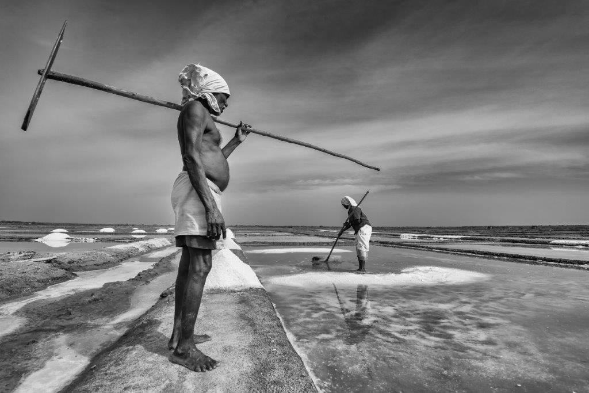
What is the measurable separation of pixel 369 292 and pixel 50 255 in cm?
631

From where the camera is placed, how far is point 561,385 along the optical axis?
1.60 metres

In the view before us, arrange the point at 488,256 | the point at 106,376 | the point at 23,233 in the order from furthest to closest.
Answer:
the point at 23,233 → the point at 488,256 → the point at 106,376

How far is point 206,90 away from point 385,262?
6271 mm

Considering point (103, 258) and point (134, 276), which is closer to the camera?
point (134, 276)

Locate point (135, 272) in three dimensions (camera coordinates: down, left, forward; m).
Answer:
(1.29, 2.70, 5.20)

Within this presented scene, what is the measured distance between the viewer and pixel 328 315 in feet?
9.32

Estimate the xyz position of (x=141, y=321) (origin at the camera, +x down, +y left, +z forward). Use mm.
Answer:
(910, 1113, 2230)

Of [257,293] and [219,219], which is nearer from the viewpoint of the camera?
[219,219]

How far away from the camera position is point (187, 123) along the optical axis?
5.41 ft

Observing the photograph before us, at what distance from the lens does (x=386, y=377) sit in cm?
168

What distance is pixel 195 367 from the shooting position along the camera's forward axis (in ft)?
4.72

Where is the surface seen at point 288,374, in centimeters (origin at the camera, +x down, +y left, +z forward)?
(86, 3, 148)

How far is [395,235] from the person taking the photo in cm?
2736

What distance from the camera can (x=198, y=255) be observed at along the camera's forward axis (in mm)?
1610

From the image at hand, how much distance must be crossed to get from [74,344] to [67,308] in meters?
1.06

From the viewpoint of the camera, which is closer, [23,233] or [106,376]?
[106,376]

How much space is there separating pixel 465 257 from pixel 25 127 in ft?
30.7

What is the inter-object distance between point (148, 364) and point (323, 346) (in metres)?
1.12

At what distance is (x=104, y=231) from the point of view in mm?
26859

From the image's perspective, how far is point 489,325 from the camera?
259 cm

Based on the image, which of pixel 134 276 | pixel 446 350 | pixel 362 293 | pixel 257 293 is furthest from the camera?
pixel 134 276

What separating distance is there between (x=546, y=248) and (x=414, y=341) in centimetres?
1232
